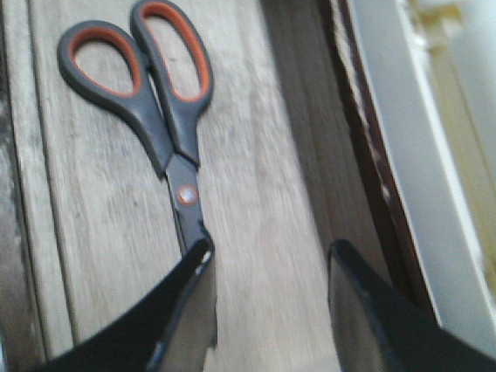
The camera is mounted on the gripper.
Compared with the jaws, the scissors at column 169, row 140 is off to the left.
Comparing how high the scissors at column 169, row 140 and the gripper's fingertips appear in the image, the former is higher.
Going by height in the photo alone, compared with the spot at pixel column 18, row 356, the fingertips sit higher.
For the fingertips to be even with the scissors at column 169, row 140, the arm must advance 12.2 cm.
